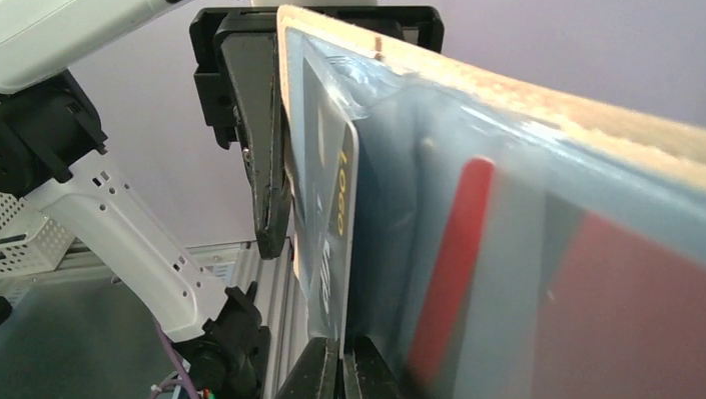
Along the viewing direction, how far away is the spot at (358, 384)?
around 68 mm
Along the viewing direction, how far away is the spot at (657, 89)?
around 663 mm
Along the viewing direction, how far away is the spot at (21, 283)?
around 749 mm
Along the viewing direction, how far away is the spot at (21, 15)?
around 264 mm
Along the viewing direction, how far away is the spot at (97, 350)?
around 600 mm
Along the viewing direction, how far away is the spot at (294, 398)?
around 63 mm
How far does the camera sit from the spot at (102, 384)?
around 552 mm
